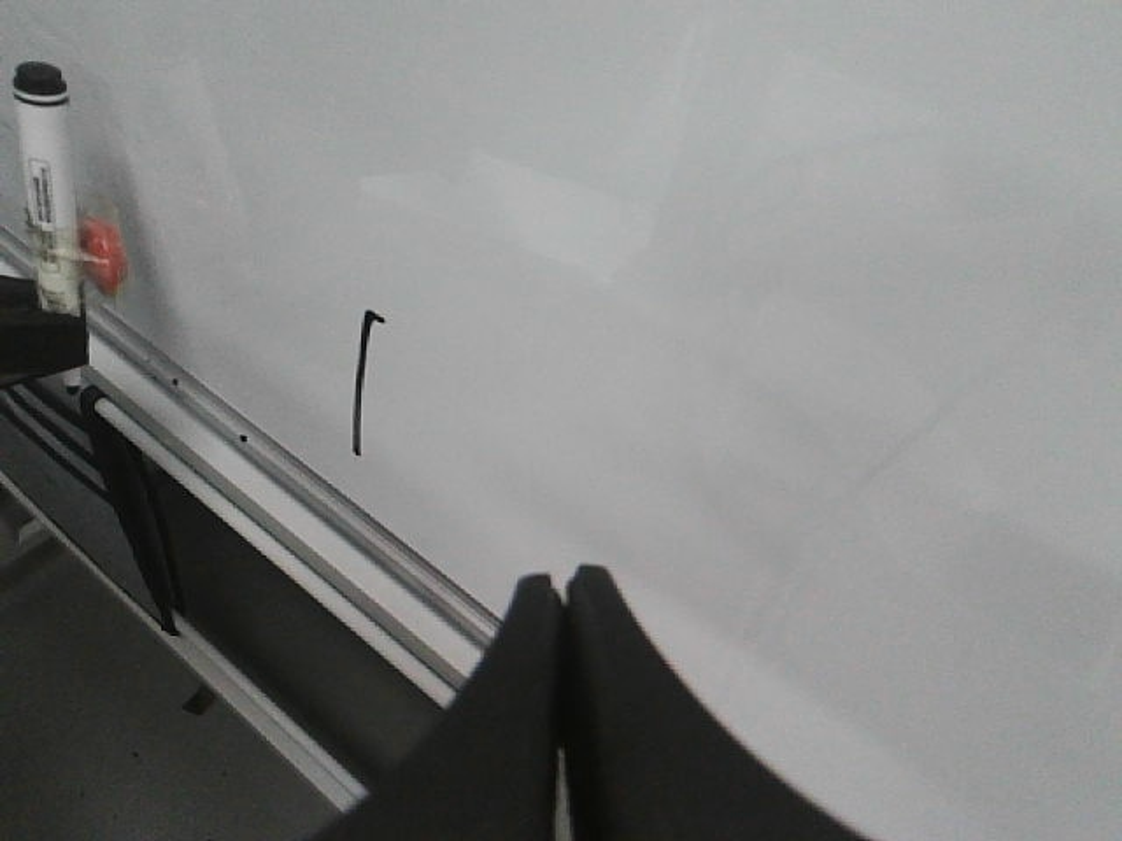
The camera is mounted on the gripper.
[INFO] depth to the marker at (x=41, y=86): 27.3 cm.
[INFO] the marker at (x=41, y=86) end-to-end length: 9.1 cm.
